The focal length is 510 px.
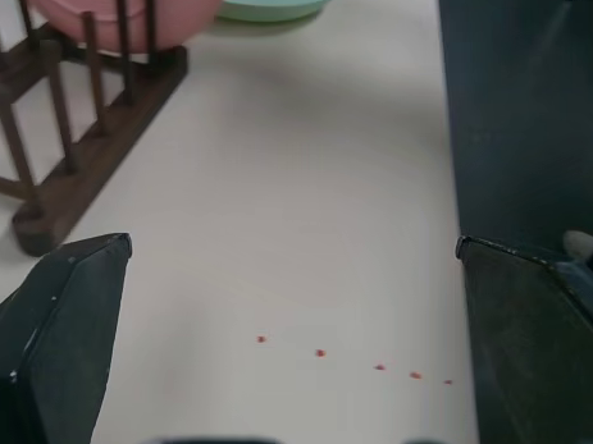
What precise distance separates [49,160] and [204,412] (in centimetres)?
18.0

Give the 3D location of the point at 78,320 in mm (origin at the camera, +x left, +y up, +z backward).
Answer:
(33, -15, -73)

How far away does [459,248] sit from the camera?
114 millimetres

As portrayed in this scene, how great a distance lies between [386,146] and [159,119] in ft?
0.52

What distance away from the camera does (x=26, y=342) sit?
0.06 meters

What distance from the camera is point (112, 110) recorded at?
12.10 inches

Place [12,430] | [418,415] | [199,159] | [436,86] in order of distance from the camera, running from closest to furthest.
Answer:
[12,430], [418,415], [199,159], [436,86]

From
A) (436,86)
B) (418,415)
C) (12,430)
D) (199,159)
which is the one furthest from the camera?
(436,86)

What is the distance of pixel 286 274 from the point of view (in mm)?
266

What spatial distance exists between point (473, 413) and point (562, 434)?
0.564 feet

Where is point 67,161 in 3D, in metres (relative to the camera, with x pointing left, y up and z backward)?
(0.121, 0.032, -0.258)

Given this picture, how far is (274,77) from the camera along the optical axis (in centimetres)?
39.2

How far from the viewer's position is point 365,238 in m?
0.29

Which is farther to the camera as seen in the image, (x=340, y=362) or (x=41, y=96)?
(x=41, y=96)

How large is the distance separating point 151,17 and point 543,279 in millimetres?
293

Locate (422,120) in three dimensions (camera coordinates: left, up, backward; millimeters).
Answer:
(-94, 76, -386)

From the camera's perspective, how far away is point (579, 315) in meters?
0.07

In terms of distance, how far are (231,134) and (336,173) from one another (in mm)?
75

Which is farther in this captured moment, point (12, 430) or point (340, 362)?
point (340, 362)

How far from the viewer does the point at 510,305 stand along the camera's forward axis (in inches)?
3.57

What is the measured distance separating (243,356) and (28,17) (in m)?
0.28

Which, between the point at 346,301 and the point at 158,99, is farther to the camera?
the point at 158,99

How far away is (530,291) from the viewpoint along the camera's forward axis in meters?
0.09
